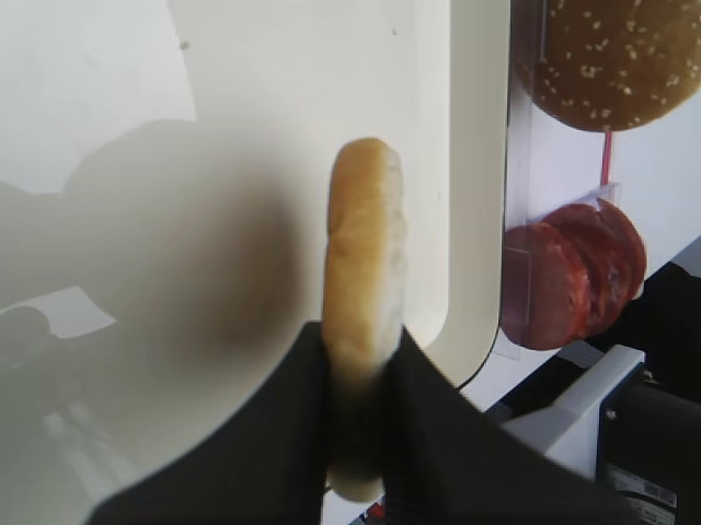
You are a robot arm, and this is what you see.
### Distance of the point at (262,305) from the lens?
19.1cm

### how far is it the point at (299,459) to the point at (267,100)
13.3cm

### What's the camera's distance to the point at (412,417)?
7.8cm

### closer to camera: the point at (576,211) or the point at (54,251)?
The point at (54,251)

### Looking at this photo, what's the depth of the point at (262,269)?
18.8cm

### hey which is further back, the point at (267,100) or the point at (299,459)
The point at (267,100)

